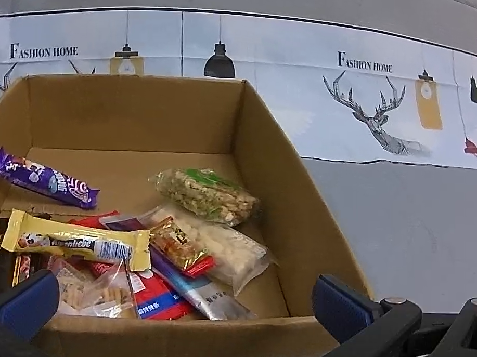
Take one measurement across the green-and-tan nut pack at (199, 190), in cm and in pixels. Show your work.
Real span ≈ 9.1 cm
Endpoints: (164, 171), (249, 218)
Apparent span = √((249 - 164)² + (218 - 171)²) = 97 px
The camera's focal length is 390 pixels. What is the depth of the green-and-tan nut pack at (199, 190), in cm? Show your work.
Distance = focal length × real span / apparent span = 390 × 9.1 / 97 = 36.6 cm
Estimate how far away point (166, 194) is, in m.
0.364
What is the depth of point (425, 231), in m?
0.433
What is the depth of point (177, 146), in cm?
49.9
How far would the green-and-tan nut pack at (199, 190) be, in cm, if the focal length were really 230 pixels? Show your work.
Distance = focal length × real span / apparent span = 230 × 9.1 / 97 = 21.6 cm
